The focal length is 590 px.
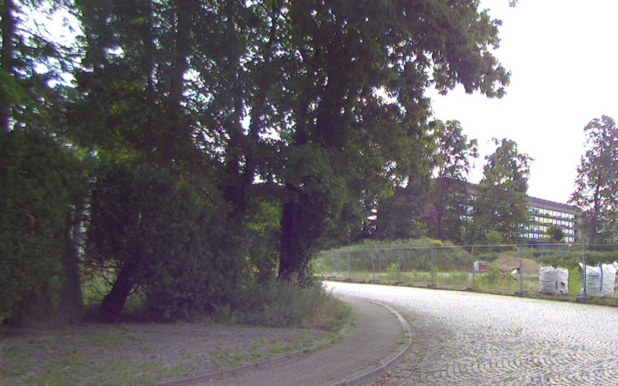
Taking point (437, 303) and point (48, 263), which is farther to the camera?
point (437, 303)

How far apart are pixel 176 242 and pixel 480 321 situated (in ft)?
23.3

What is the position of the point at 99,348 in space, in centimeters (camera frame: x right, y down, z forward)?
(-301, 218, 871)

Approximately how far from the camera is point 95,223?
13059mm

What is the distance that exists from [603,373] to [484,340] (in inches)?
128

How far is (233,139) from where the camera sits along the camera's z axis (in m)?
13.9

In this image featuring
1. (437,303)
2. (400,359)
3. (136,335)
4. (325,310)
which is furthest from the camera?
(437,303)

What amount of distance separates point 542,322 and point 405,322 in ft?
10.3

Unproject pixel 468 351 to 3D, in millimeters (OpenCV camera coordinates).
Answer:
(2683, 2552, 9512)

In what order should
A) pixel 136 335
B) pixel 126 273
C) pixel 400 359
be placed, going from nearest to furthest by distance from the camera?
1. pixel 400 359
2. pixel 136 335
3. pixel 126 273

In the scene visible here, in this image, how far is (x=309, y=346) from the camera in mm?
9315

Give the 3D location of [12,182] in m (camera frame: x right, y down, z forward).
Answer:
(-4.60, -0.13, 9.82)

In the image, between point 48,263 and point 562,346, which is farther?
point 48,263

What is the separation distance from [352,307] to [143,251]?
6.12m

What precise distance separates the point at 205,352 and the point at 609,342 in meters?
7.15

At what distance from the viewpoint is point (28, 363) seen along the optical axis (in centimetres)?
770

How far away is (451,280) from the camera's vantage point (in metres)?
28.9

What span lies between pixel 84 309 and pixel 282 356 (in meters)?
6.25

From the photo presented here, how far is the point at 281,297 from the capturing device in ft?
47.3

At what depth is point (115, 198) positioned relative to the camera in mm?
12323

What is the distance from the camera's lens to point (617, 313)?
1458 centimetres

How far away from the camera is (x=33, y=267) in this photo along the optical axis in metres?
9.99

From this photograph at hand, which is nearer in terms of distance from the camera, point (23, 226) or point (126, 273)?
point (23, 226)
